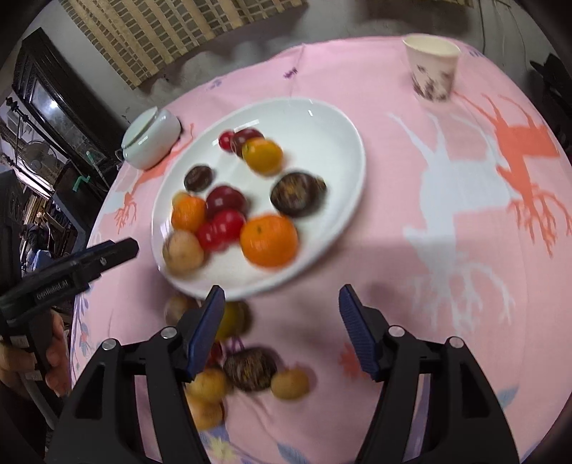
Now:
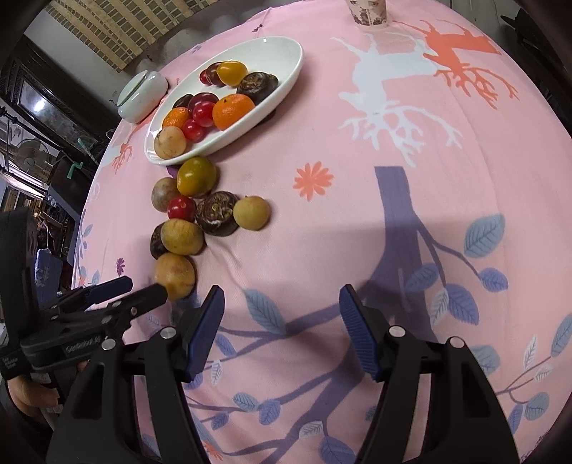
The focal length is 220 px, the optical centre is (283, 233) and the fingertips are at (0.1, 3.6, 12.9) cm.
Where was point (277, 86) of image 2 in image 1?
[326, 200]
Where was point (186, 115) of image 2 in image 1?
[202, 213]
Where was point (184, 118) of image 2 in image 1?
[200, 219]
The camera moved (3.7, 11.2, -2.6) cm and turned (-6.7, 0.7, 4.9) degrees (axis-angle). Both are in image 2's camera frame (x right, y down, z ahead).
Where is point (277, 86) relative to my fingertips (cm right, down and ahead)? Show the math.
Same point in image 1: (326, 200)
Lens distortion: too large to triangulate
Depth by eye ~ 21.6 cm
Right of the camera ~ -0.7 cm
Down from the camera ~ -17.3 cm
From the fingertips = (right, down, depth) - fingertips = (-0.7, -17.3, 21.6) - (0.1, 3.6, 12.9) = (-0.8, -20.9, 8.7) cm
Is that point where the fingertips would close? no
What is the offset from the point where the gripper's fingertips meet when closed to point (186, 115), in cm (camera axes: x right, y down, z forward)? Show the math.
Same point in image 1: (202, 213)
Lens distortion: too large to triangulate
Depth by eye ~ 23.0 cm
Right of the camera ~ -12.3 cm
Down from the camera ~ -15.1 cm
From the fingertips = (right, down, depth) - fingertips = (-12.3, -15.1, 23.0) - (0.1, 3.6, 12.9) = (-12.4, -18.7, 10.1) cm
Is that point where the fingertips would close? no
